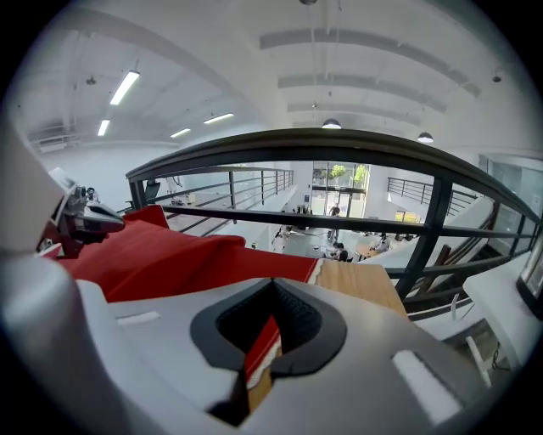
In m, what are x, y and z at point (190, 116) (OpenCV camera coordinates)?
(-3.565, -4.280, 4.156)

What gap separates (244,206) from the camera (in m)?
2.563

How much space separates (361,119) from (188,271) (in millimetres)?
6543

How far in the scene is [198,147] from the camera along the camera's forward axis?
345mm

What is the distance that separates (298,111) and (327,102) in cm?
129.2

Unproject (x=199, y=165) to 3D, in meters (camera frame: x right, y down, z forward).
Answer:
(-0.241, -0.167, 0.373)

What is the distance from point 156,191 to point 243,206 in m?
1.945

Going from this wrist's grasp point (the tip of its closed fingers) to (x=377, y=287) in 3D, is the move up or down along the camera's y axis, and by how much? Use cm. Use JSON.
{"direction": "down", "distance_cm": 5.8}

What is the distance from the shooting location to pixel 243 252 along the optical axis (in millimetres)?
262

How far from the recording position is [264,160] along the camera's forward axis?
316 mm

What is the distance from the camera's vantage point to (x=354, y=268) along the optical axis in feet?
0.652

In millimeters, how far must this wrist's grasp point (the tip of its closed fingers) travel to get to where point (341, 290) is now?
133

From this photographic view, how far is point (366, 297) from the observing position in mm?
140

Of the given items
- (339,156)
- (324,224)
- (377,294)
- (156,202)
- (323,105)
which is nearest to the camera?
(377,294)

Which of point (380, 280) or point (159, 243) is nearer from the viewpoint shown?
point (380, 280)

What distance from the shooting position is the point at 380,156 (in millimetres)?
231

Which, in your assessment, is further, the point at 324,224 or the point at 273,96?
the point at 273,96

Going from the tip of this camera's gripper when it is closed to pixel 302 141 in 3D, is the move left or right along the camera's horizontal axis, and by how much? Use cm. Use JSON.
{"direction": "right", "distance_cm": 7.4}

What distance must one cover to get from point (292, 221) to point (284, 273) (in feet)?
0.627

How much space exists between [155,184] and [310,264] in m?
3.332

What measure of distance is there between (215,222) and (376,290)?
1.803 metres

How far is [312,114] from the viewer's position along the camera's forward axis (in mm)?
4315

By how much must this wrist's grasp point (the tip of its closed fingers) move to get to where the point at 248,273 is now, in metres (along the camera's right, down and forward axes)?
(-0.036, 0.045, 0.100)

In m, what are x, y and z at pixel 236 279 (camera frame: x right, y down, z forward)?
(-0.060, 0.104, 0.193)

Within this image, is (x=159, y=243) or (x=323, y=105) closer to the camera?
(x=159, y=243)

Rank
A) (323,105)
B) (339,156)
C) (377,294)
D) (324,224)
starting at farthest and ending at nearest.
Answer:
(323,105) > (324,224) > (339,156) > (377,294)

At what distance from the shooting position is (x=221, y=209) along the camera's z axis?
1.476 feet
